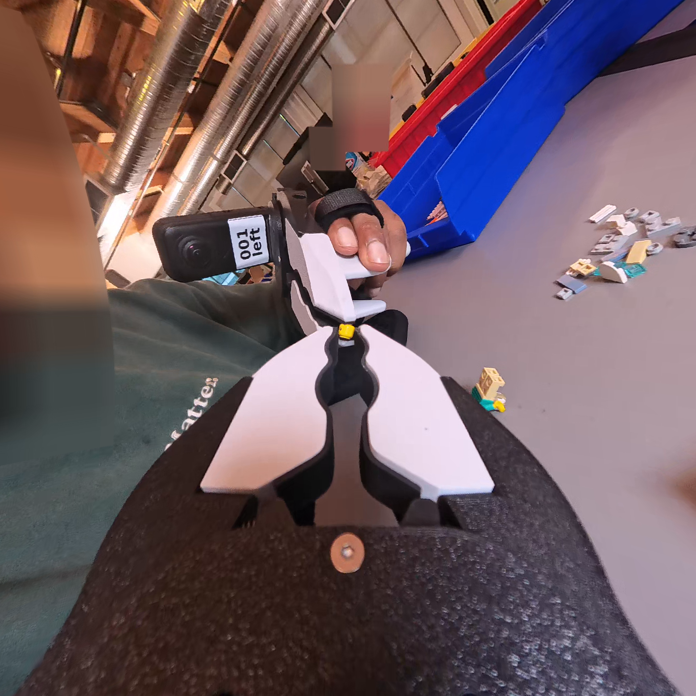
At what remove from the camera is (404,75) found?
3.852ft

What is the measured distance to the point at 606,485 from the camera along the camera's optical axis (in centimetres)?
14.0

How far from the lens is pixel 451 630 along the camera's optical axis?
0.041 meters

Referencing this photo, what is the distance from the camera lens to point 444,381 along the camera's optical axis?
0.308ft

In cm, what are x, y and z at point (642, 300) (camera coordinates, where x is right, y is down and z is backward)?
(18.4, -3.0, -18.3)

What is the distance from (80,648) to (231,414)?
0.154ft

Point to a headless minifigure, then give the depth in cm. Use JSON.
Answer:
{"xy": [489, 388], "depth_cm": 19.0}

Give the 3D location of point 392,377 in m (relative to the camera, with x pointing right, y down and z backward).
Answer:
(0.014, 0.010, -0.095)

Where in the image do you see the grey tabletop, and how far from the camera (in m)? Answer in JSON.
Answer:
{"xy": [564, 357], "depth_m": 0.196}

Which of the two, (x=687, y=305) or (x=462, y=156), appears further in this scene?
(x=462, y=156)

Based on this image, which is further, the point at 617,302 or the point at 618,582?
the point at 617,302

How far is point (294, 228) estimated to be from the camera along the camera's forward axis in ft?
0.548

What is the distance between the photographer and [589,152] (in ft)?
1.060

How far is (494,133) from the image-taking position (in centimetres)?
36.5

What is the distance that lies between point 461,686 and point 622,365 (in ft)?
0.647

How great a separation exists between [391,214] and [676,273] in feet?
0.599

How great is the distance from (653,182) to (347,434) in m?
0.345

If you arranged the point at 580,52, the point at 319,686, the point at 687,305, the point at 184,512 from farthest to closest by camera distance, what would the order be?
the point at 580,52, the point at 687,305, the point at 184,512, the point at 319,686

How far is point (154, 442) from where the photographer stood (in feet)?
0.839
